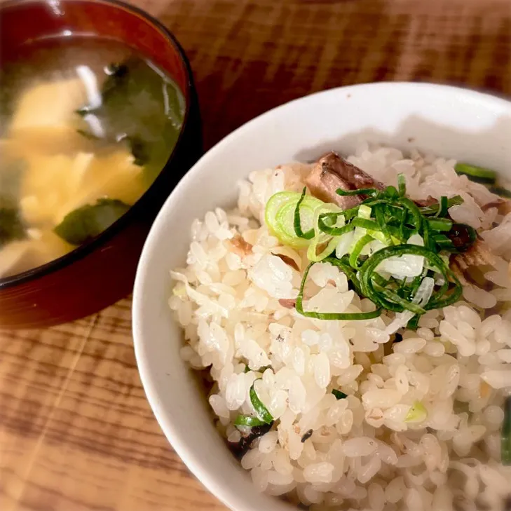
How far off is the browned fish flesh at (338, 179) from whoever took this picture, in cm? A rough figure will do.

20 centimeters

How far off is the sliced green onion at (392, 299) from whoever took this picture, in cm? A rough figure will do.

18 centimeters

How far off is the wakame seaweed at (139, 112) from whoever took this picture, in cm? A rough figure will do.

26 centimeters

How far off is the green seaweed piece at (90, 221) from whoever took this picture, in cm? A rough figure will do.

23 centimeters

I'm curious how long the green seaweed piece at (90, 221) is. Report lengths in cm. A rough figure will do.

2 centimeters

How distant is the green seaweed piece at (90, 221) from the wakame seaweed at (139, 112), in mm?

46 millimeters

